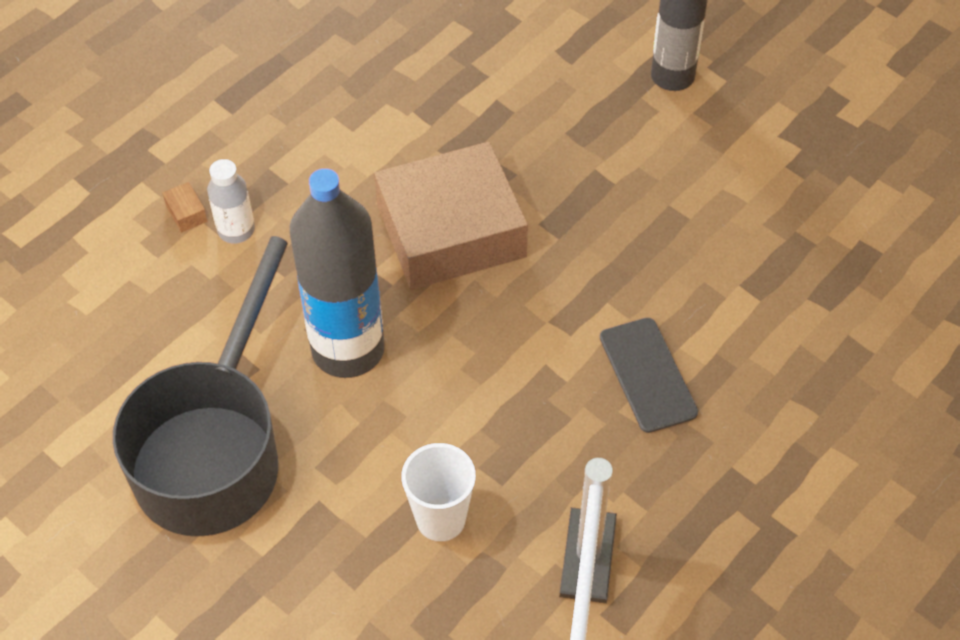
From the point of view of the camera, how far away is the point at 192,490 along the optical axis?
1696 mm

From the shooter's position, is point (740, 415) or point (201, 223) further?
point (201, 223)

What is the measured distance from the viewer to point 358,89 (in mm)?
2038

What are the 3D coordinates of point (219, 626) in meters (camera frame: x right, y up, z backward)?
(-0.276, -0.324, -1.609)

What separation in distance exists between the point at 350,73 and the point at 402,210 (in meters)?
0.307

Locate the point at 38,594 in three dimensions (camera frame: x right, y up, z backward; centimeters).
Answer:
(-47.4, -29.5, -163.1)

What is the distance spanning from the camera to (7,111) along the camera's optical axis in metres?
2.019

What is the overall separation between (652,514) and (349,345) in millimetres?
389

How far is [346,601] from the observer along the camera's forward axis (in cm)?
162.4

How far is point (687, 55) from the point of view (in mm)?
1979

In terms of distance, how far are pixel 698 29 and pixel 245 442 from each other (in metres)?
0.780

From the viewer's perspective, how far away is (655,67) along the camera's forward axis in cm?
201.9

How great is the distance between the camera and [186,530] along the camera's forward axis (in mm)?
1656

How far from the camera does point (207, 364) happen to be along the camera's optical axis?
1.681 meters

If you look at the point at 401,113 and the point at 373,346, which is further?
the point at 401,113

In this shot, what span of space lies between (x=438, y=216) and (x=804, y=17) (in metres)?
0.643

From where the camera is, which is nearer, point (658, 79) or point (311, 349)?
point (311, 349)
